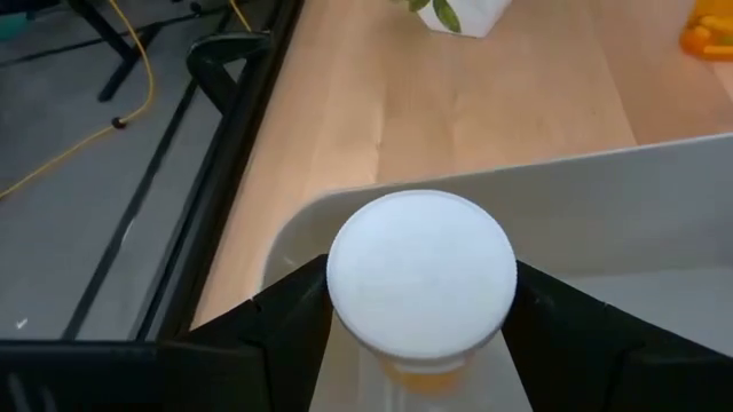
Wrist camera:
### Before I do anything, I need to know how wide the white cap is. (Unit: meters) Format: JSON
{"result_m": 0.044}

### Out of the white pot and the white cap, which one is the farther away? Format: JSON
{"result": "white pot"}

